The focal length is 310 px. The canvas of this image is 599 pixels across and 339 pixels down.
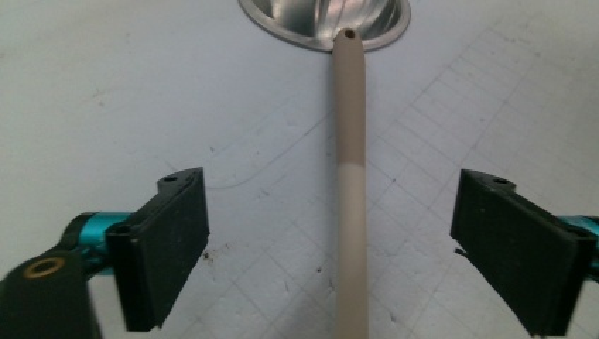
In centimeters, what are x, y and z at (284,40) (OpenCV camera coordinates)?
(-1.1, -9.5, 22.5)

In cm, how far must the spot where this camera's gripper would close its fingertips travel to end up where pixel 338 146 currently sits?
5.4

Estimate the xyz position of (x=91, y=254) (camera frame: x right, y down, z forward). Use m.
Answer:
(-0.047, 0.019, 0.068)

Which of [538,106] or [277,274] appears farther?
[538,106]

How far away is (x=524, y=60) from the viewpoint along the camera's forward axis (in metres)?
0.252

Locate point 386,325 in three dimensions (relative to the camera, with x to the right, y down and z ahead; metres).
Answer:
(0.039, 0.070, 0.136)

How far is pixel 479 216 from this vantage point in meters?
0.089

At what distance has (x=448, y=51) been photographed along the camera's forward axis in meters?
0.244

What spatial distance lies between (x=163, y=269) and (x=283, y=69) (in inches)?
6.59

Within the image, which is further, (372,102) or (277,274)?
(372,102)

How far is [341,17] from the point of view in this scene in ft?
0.784

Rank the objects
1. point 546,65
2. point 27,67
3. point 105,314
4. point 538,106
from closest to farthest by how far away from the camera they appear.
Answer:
point 105,314 → point 27,67 → point 538,106 → point 546,65

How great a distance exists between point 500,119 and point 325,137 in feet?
0.422

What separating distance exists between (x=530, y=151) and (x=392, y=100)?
9.6 centimetres

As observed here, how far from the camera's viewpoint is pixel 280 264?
0.144 m

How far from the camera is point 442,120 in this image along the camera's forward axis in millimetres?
204

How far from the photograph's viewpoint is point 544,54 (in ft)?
0.856

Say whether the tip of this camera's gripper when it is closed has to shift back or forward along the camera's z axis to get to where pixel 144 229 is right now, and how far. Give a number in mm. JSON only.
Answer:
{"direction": "back", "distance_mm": 48}

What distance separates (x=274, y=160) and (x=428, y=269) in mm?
98

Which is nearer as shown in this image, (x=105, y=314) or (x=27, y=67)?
(x=105, y=314)

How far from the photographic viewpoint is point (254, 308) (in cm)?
13.4

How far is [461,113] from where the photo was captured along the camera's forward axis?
0.210 metres

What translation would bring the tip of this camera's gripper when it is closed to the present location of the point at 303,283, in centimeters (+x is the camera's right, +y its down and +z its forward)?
(-0.8, 4.5, 2.8)

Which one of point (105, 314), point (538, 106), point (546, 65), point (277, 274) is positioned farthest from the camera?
point (546, 65)

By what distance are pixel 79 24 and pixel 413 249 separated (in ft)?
0.844

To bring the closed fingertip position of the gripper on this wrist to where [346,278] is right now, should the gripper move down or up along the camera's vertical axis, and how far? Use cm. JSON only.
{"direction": "down", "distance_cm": 3.9}

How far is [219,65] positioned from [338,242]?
0.140 m
